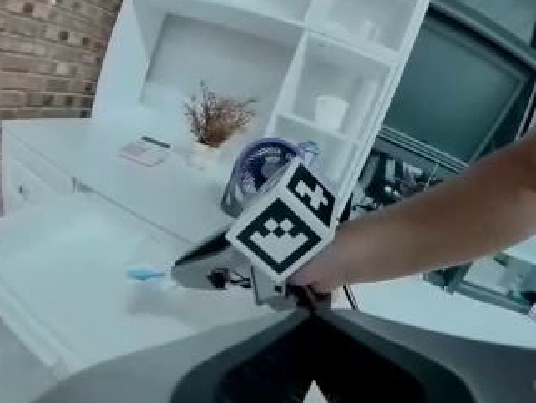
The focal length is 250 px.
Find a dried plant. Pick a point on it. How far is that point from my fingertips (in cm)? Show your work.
Where the fingertips would meet: at (318, 306), depth ≈ 11.0 cm
Dried plant: at (217, 117), depth ≈ 69.1 cm
Ahead = object depth − fingertip depth = 69.1 − 11.0 = 58.1 cm
Right of the fingertips ≈ -25.0 cm
Down from the fingertips ≈ -26.7 cm
Total distance = √(ahead² + right² + down²) = √(58.1² + (-25.0)² + (-26.7)²) = 68.7 cm
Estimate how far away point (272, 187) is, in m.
0.201
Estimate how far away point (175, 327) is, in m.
0.365
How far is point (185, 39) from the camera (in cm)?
95.5
